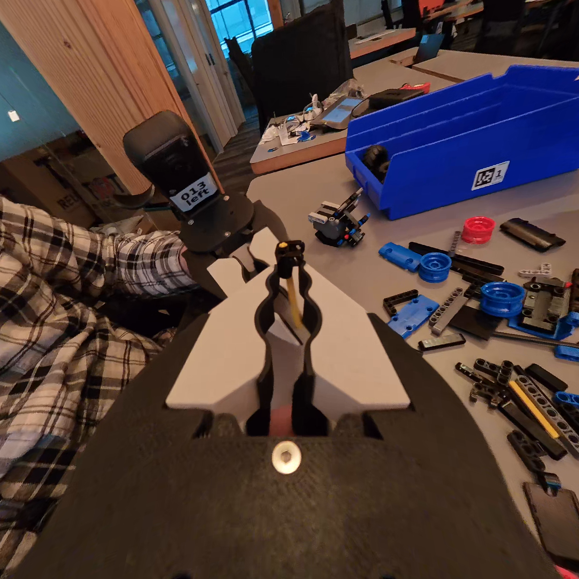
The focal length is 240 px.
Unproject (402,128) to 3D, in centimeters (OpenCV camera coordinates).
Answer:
(21.3, -30.3, 45.6)

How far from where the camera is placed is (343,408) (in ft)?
0.220

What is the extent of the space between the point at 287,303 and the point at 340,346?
22.9 cm

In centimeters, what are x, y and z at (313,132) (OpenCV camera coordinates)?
(7.1, -46.0, 71.0)

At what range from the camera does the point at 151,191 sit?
0.553 m

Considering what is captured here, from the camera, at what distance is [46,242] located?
0.310 m

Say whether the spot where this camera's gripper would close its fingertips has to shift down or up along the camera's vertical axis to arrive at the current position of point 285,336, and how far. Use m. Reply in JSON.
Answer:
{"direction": "down", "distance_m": 0.049}

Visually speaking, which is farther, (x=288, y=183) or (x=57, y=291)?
(x=288, y=183)

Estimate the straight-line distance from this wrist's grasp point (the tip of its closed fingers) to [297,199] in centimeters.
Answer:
40.4

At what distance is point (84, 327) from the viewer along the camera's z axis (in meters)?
0.285

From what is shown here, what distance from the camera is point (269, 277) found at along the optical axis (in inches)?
4.61

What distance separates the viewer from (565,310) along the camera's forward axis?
217 millimetres

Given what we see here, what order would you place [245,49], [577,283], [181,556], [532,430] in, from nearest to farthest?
[181,556]
[532,430]
[577,283]
[245,49]

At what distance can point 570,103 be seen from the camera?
0.900 ft

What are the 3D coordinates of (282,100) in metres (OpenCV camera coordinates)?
(-0.028, -0.744, 0.955)

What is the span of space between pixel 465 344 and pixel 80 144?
3658 millimetres

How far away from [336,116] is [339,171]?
0.238 metres

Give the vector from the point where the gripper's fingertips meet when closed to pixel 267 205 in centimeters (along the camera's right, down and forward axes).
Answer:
(-4.8, -17.1, 38.2)

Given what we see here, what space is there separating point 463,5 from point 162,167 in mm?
5057

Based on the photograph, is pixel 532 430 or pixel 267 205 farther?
pixel 267 205

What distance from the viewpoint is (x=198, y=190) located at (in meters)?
0.211

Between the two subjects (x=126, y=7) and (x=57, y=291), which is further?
(x=126, y=7)

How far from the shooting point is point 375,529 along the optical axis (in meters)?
0.041

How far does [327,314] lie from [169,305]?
1.716 ft

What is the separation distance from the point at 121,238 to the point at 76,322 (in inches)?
6.95

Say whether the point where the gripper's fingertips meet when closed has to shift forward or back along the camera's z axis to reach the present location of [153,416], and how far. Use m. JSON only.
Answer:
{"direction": "back", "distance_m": 0.092}

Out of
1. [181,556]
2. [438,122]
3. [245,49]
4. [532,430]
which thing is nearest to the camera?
[181,556]
